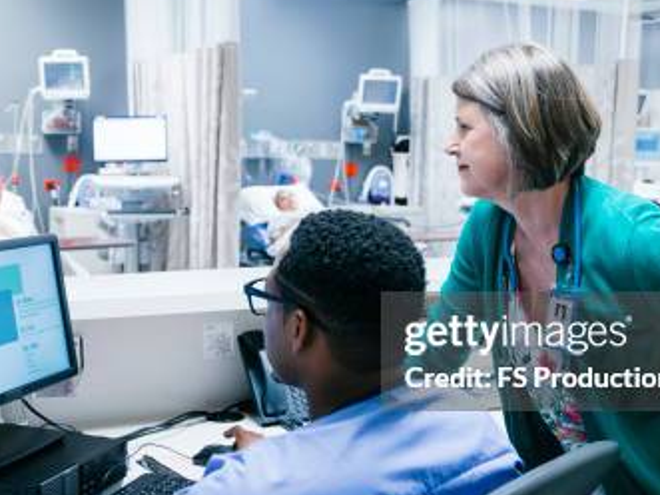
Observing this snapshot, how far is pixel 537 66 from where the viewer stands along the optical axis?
4.95 ft

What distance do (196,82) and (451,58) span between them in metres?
3.36

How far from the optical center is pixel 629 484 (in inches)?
55.4

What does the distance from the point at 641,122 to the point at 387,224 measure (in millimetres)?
8153

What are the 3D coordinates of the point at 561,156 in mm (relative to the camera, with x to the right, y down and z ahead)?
(359, -142, 1492)

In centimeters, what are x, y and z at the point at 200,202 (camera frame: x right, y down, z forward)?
(-75, -26, 541)

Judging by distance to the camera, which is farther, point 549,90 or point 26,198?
point 26,198

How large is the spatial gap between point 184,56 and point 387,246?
4577 mm

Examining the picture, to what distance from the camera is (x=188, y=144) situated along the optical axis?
18.3 feet

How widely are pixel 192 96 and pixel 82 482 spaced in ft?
13.2

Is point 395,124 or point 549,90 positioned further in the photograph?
point 395,124

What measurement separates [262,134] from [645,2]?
4033mm

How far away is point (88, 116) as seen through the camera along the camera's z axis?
692cm

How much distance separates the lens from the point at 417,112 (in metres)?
8.15

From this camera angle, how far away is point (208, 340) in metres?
2.21

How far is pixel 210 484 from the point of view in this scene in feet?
3.29

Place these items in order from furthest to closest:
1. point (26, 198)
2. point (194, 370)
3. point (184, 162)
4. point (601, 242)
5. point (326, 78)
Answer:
point (326, 78) → point (26, 198) → point (184, 162) → point (194, 370) → point (601, 242)

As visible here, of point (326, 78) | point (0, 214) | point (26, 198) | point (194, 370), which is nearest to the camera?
point (194, 370)

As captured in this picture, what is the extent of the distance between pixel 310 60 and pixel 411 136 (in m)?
1.10

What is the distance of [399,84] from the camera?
7870 millimetres

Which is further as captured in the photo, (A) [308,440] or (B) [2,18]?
(B) [2,18]

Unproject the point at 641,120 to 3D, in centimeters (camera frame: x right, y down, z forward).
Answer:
(284, -116, 879)

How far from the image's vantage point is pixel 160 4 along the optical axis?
18.5 feet
